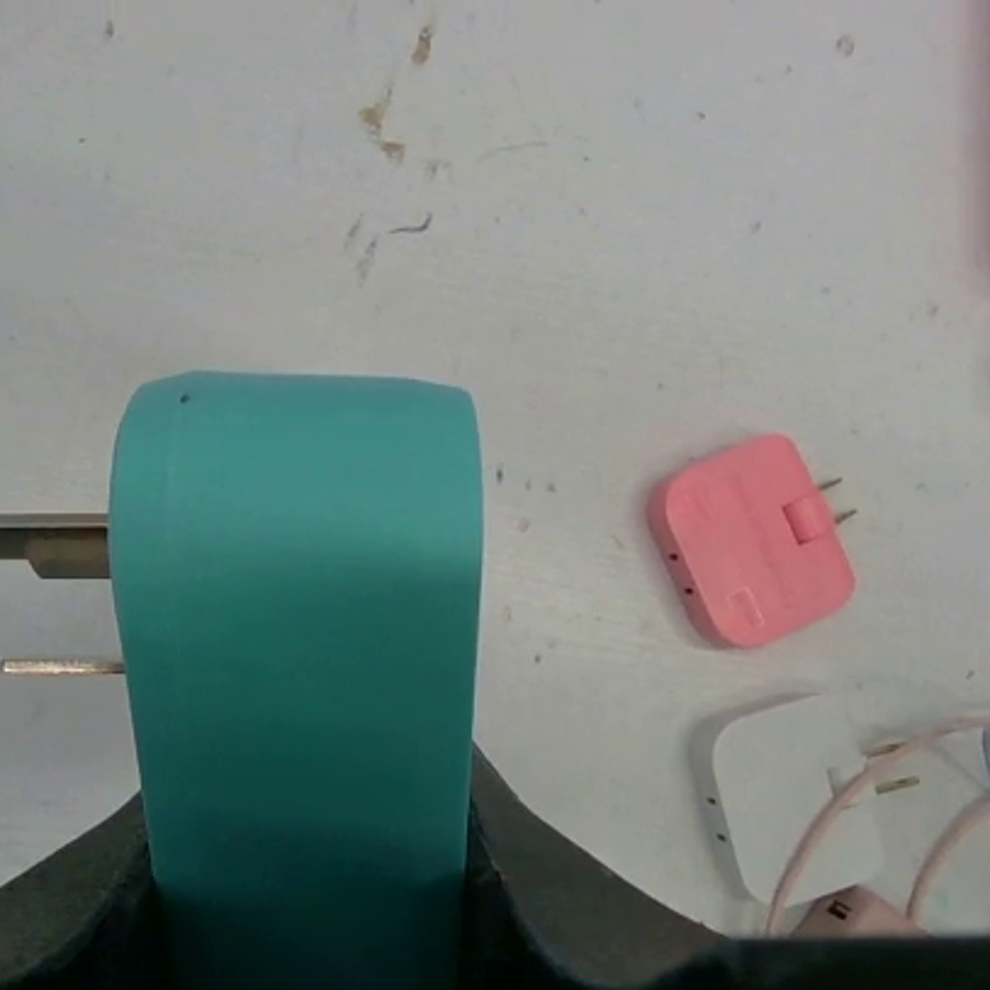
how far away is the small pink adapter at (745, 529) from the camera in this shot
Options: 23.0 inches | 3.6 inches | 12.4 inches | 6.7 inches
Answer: 12.4 inches
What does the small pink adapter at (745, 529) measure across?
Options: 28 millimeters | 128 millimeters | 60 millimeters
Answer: 60 millimeters
